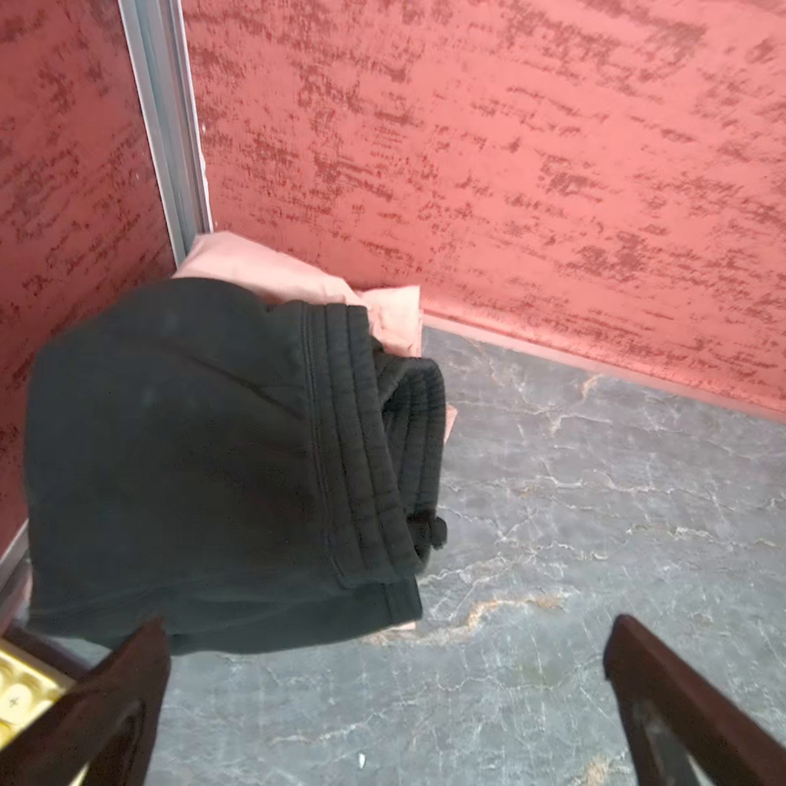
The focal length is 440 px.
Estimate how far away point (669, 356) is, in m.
0.52
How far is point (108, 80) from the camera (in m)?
0.33
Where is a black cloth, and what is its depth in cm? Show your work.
Pixel: (237, 443)
Opposite edges: (25, 466), (440, 464)
Size in the image = sqrt((440 - 25)**2 + (466 - 464)**2) = 415 px
Real size ~ 24.8 cm
Distance = focal length * real size / size in the image = 440 * 24.8 / 415 = 26.3 cm
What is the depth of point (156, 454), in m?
0.25
